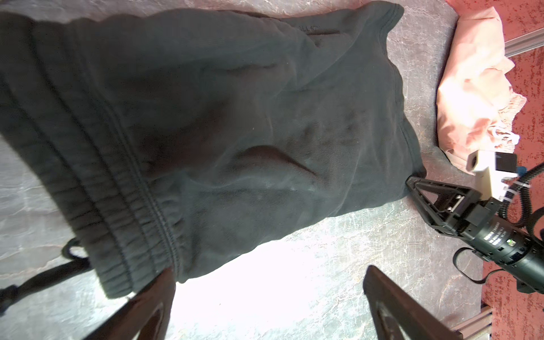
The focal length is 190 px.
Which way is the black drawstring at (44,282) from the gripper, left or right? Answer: Left
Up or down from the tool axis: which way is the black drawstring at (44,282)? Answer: Down
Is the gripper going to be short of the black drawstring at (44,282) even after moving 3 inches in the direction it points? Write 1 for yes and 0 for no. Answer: 0
